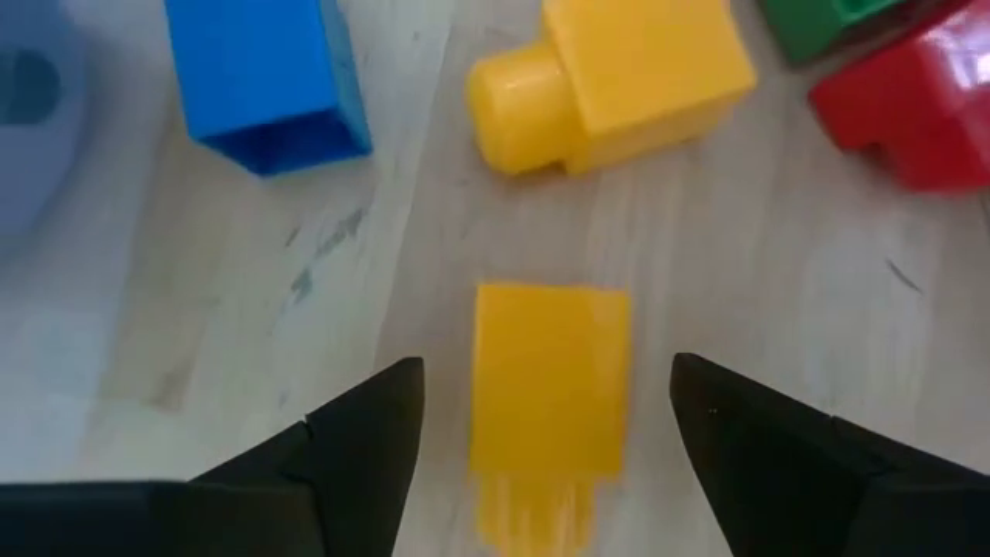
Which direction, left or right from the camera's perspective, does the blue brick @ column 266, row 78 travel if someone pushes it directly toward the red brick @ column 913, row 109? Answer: Right
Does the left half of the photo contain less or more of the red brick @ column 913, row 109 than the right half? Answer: Less
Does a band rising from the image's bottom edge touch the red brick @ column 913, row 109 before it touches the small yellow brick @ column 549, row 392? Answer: No
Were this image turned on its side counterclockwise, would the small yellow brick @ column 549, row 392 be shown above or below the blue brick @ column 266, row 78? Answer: Above
